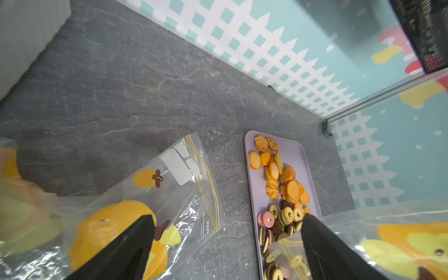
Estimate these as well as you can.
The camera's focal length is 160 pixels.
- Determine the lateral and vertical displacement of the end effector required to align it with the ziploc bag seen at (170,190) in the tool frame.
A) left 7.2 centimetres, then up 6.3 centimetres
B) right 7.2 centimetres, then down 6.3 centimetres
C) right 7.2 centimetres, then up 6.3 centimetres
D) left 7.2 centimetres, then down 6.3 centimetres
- D
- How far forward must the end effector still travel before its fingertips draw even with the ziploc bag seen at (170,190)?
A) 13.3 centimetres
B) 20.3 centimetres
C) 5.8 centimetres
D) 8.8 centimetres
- D
